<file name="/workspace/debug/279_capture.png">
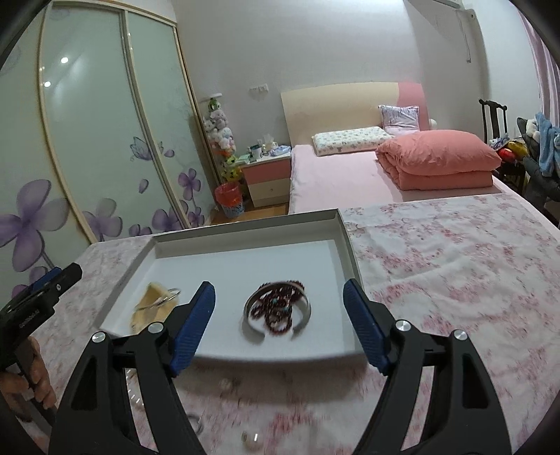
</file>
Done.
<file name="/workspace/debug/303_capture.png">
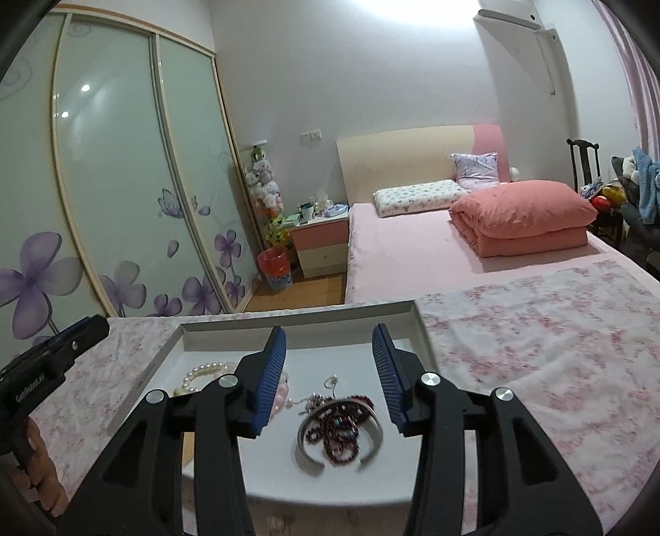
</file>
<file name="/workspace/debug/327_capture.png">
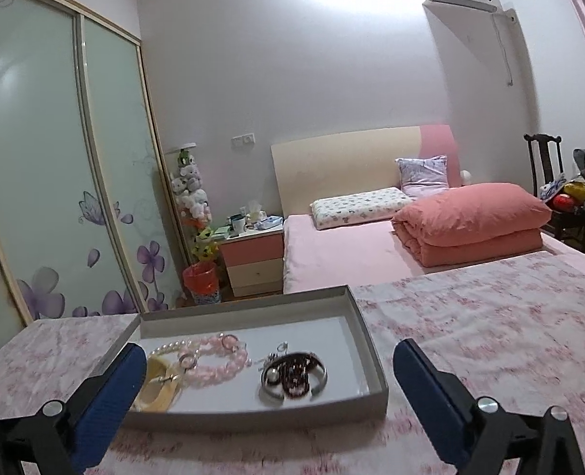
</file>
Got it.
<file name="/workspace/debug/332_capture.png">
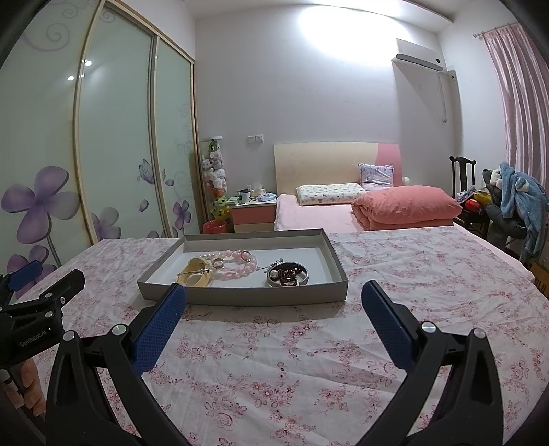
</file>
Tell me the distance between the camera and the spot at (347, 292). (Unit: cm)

About 29.1 centimetres

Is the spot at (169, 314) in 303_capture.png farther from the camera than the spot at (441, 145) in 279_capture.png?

Yes

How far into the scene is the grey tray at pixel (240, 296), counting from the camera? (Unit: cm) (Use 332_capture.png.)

About 27.2 centimetres

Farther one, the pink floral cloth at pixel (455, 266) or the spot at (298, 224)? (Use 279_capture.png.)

The spot at (298, 224)

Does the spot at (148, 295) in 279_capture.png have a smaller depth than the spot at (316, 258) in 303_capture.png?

Yes

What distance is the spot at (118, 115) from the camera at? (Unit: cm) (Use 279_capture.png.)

About 95.3 centimetres

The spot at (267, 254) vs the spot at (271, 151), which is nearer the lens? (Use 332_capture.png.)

The spot at (267, 254)

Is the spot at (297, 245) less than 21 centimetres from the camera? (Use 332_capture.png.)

No

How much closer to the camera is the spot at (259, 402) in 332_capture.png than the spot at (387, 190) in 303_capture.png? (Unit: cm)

171.8 centimetres

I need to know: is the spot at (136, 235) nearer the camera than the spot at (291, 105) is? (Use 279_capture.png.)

Yes

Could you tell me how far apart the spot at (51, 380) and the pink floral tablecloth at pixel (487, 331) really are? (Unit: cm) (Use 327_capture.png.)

About 60.4 centimetres

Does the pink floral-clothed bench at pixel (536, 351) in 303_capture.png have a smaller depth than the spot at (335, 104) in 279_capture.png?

Yes

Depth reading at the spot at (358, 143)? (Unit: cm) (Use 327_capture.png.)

About 211.3 centimetres

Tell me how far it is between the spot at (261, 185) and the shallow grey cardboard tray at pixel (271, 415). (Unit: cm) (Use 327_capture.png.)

About 213.8 centimetres

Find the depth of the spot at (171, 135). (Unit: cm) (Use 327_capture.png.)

About 215.4 centimetres

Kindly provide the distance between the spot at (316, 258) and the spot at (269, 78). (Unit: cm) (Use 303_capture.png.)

About 162.8 centimetres

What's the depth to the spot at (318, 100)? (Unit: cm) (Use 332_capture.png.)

About 202.2 centimetres

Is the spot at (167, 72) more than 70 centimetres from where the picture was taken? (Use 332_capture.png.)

Yes

